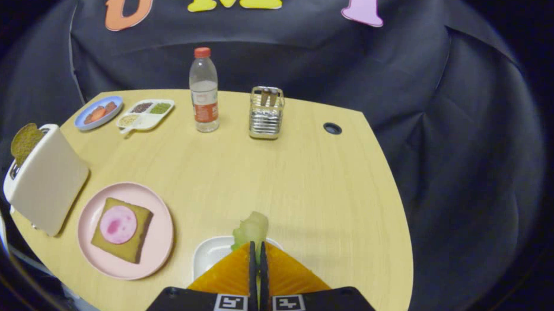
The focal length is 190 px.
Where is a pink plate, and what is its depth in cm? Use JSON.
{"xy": [159, 240], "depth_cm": 24.2}
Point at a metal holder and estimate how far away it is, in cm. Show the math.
Location: (266, 113)
Opposite edges: (250, 112), (282, 114)
Span in the image = √((282 − 250)² + (114 − 112)²) = 32 px
Physical span ≈ 7.3 cm
Distance from the camera = focal length × physical span / span in the image = 190 × 7.3 / 32 = 43.3 cm
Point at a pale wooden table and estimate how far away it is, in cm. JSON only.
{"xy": [295, 182], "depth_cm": 36.8}
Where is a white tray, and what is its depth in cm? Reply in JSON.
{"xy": [209, 253], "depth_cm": 24.6}
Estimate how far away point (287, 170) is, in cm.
38.9
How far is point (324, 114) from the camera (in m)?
0.574
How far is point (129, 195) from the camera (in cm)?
28.4
